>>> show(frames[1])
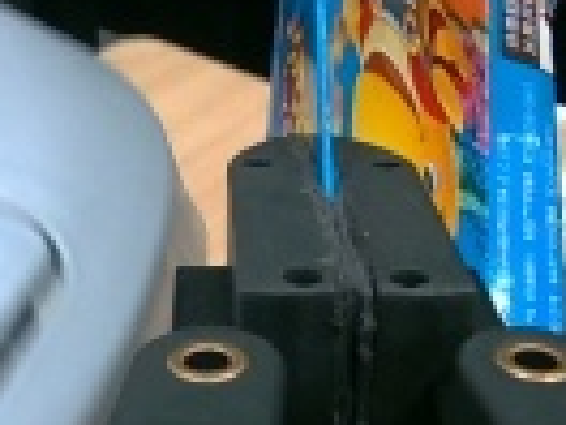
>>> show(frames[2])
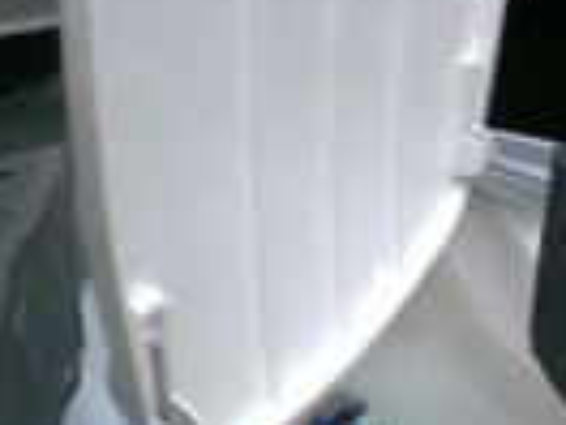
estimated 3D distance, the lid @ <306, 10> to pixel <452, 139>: 9.3 centimeters
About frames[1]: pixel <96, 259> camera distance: 11.6 centimeters
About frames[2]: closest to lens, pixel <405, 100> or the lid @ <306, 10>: The lid @ <306, 10>
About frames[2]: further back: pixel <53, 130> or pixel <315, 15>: Pixel <53, 130>
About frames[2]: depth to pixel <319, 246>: 21.9 centimeters
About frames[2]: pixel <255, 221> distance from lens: 19.1 centimeters
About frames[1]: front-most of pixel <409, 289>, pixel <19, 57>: Pixel <409, 289>
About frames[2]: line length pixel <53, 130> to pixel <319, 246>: 213.1 centimeters
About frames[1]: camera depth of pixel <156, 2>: 165.3 centimeters
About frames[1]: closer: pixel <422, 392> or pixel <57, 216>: Pixel <422, 392>
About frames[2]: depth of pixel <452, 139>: 26.9 centimeters
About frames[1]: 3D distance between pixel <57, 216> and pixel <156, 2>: 159.0 centimeters
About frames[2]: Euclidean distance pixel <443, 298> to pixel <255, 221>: 12.4 centimeters
